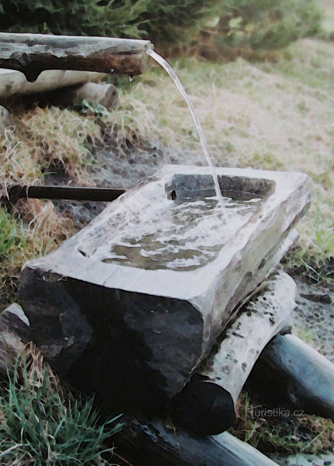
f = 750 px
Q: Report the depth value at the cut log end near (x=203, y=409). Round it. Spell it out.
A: Two hundred one centimetres
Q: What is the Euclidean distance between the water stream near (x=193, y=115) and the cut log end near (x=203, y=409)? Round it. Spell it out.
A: One hundred three centimetres
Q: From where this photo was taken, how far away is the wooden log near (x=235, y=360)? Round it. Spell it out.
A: Two hundred seven centimetres
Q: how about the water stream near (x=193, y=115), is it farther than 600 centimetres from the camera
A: No
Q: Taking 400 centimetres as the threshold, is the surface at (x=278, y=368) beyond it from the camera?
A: No
